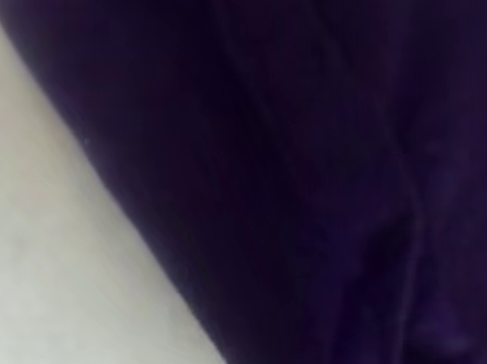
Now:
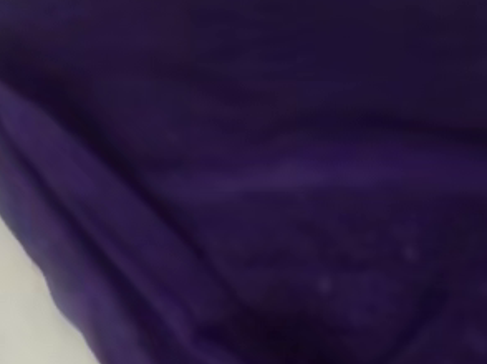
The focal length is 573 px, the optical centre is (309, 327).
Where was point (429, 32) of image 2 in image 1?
out of view
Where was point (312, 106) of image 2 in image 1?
out of view
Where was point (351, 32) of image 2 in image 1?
out of view
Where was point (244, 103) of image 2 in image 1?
out of view
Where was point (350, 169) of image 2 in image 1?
out of view
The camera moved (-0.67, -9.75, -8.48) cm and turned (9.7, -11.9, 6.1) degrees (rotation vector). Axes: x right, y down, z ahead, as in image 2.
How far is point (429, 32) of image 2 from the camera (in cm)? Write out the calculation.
In image 1: out of view, so can't triangulate
Depth by eye ≈ 30.4 cm
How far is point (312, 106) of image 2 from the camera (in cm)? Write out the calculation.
In image 1: out of view, so can't triangulate
Depth by eye ≈ 27.2 cm
